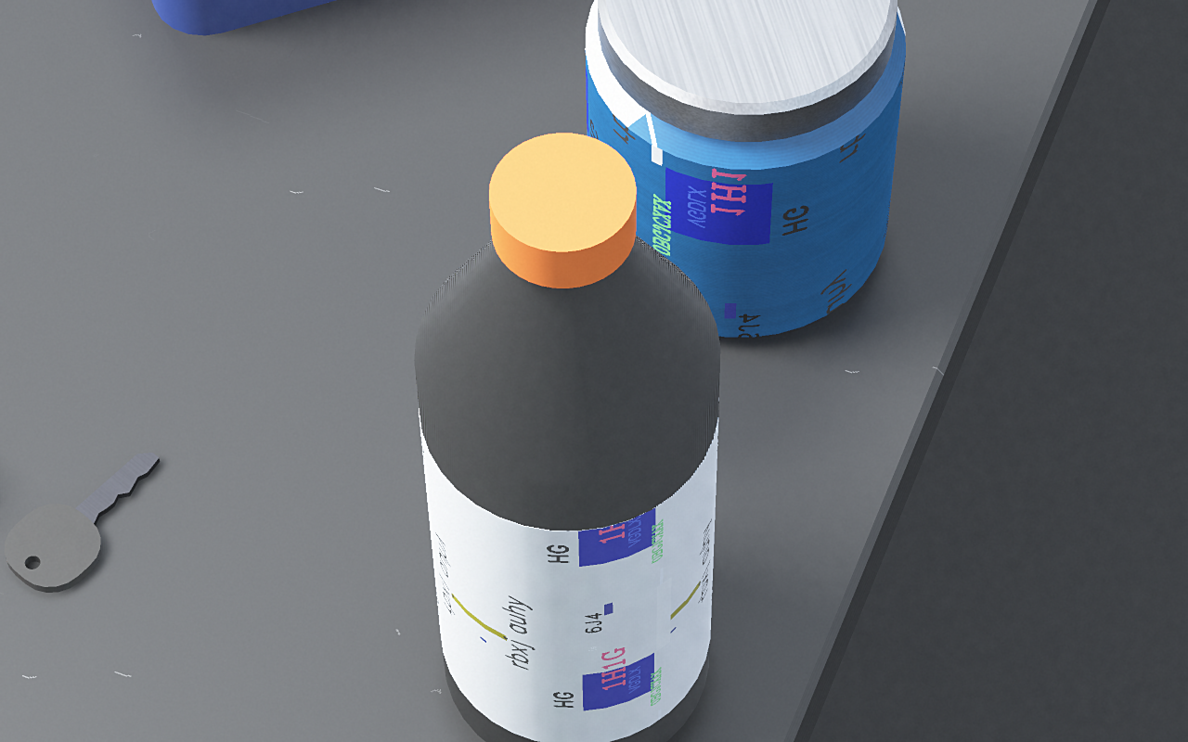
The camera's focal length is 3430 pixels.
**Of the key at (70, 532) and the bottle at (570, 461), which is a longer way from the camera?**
key

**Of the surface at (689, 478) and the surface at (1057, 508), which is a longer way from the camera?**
surface at (1057, 508)

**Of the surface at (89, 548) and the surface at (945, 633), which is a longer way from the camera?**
surface at (945, 633)

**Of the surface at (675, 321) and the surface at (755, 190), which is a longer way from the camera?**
surface at (755, 190)

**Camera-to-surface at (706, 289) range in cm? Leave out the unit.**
89.0

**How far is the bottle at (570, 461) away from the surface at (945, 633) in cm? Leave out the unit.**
84.3

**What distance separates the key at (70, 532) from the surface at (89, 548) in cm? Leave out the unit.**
0.7

